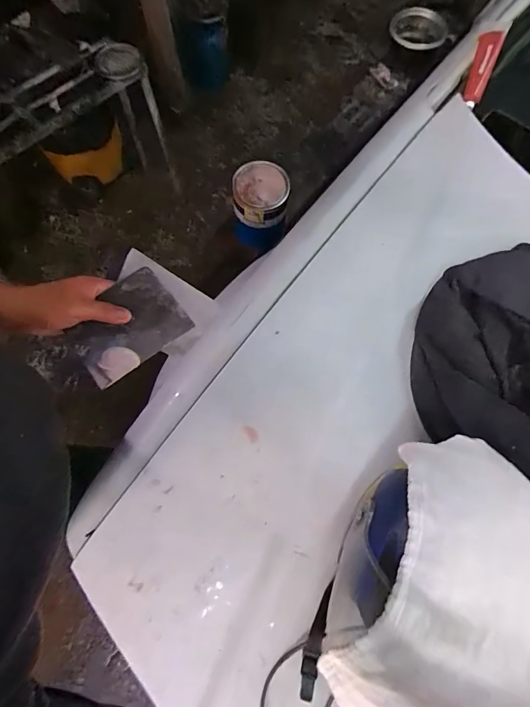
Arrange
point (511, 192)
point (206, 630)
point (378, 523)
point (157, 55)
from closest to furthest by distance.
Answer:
point (378, 523), point (206, 630), point (511, 192), point (157, 55)

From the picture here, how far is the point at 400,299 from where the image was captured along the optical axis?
731 mm

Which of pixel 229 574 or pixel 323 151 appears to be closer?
pixel 229 574

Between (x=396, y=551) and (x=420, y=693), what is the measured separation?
0.121 meters

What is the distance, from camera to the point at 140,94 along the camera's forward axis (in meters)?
1.611

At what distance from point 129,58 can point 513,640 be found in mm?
1693

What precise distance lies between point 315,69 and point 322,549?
271.5cm

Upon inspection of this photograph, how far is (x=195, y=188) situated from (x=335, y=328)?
1444 mm

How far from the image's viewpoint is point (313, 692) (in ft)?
1.806

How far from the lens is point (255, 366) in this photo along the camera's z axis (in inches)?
28.54

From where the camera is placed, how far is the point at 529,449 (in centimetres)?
56.8

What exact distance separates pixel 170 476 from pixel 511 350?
608 mm

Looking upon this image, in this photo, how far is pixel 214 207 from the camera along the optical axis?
190.7 cm

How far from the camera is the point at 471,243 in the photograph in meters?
0.741

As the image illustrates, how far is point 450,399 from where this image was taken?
25.19 inches

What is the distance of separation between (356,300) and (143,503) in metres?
0.540

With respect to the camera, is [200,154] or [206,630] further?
[200,154]

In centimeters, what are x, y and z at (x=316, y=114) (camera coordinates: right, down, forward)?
(25.9, -121.0, 193.1)

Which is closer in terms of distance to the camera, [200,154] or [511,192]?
[511,192]

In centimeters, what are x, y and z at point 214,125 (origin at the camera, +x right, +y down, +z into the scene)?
(-27.0, -121.6, 203.3)

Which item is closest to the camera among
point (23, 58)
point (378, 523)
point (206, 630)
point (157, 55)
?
point (378, 523)

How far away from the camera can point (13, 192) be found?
5.686 ft

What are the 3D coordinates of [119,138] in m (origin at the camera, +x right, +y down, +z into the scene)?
(-0.652, -0.963, 1.709)
